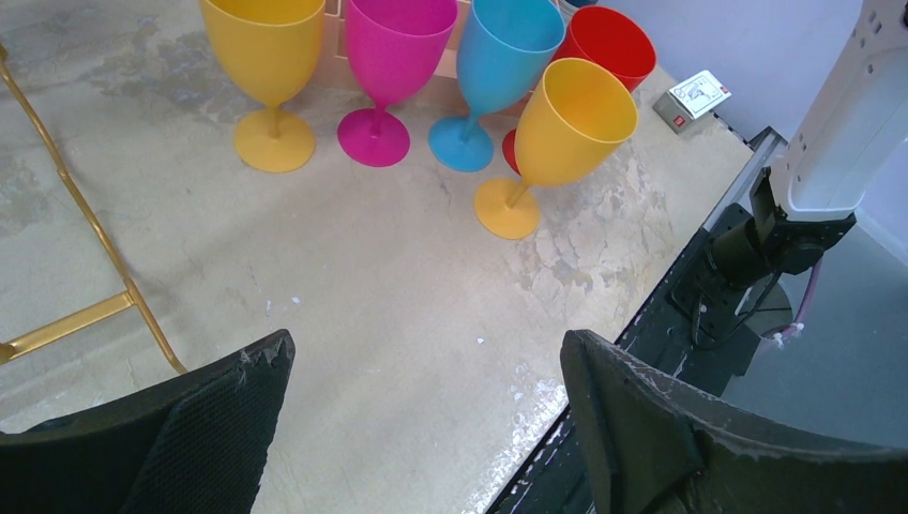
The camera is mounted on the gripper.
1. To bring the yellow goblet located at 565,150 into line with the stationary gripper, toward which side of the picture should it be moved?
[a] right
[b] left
b
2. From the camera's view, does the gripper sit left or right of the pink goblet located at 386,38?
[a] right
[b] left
a
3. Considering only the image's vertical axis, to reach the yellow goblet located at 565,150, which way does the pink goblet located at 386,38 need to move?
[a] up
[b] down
b
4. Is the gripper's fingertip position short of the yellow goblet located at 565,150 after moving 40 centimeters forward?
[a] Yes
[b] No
b
